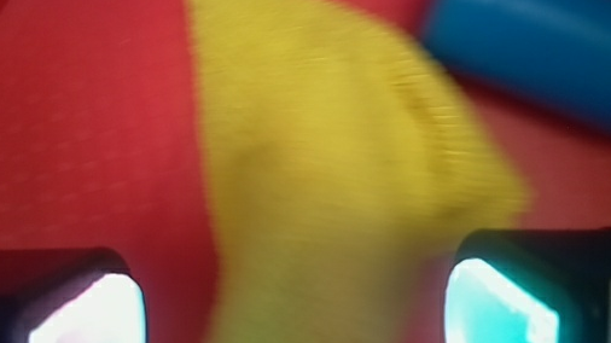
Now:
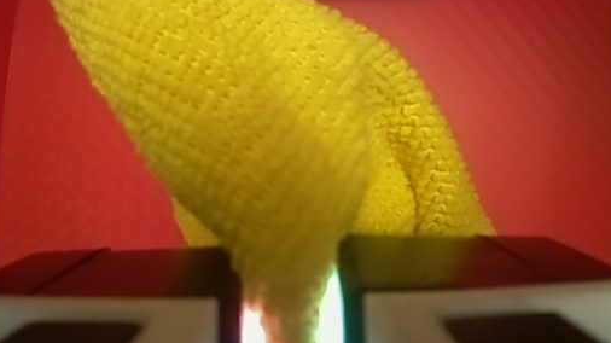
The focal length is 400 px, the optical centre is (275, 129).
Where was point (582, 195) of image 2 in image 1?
out of view
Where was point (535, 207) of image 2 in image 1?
out of view
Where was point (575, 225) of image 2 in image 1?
out of view
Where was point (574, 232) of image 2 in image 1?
out of view
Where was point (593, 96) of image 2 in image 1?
out of view
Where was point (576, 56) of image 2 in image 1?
out of view
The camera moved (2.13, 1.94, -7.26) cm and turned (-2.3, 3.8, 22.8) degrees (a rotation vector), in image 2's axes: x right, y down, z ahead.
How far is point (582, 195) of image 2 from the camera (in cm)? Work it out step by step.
Same point in image 1: out of view, so can't triangulate
Estimated depth ≈ 18.6 cm
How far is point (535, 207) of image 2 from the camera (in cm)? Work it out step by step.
Same point in image 1: out of view, so can't triangulate
Estimated depth ≈ 18.6 cm
